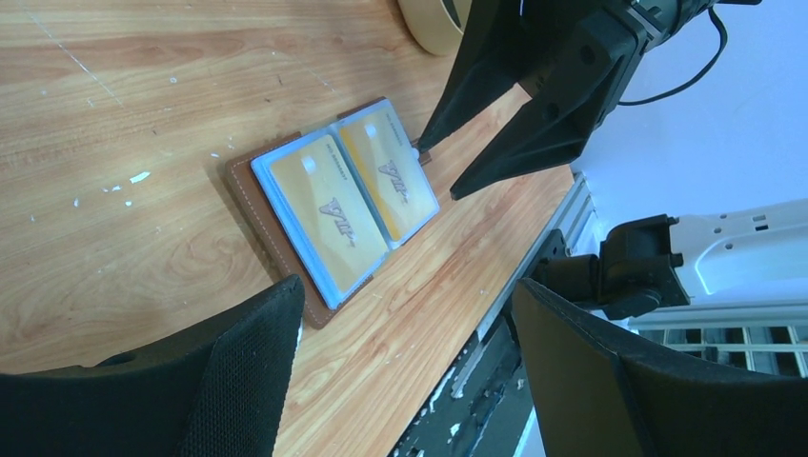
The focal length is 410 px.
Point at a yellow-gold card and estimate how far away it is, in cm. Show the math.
Pixel: (382, 154)
Edge pixels: (361, 110), (418, 228)
Apparent size = √((418 − 361)² + (228 − 110)²) = 131 px
Real size ≈ 9.3 cm
Distance from the camera = focal length × real size ÷ apparent size = 410 × 9.3 ÷ 131 = 29.1 cm
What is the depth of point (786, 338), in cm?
379.5
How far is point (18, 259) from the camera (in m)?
0.148
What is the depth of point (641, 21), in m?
0.164
